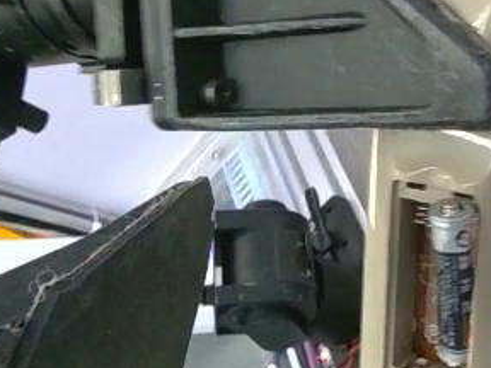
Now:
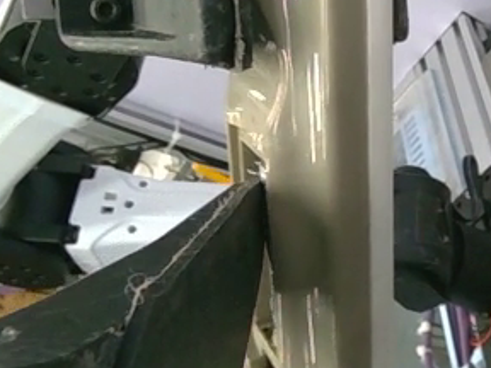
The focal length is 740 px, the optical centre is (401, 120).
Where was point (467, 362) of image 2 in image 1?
out of view
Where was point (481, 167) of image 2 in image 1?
[322, 199]
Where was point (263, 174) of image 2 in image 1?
moved
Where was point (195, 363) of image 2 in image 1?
on the gripper
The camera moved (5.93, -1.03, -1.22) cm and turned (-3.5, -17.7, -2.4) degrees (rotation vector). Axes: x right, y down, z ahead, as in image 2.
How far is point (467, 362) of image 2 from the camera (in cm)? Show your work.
Match in image 1: out of view, so can't triangulate
Depth ≈ 59.3 cm
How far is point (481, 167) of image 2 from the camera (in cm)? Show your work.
Match in image 1: (322, 199)
Lens distortion: small
With the camera's turn undone = (322, 199) rotated by (3.5, 17.7, 2.4) degrees = (550, 155)
Disparity in x = 550 − 481 = 69 px
Pixels from centre = 550 − 401 = 149 px
Depth = (focal length × move right − pixels from centre × move ahead) ÷ disparity = (740 × 5.93 − 149 × (-1.22)) ÷ 69 = (4388.2 − (-181.78)) ÷ 69 = 4569.98 ÷ 69 = 66.2 cm
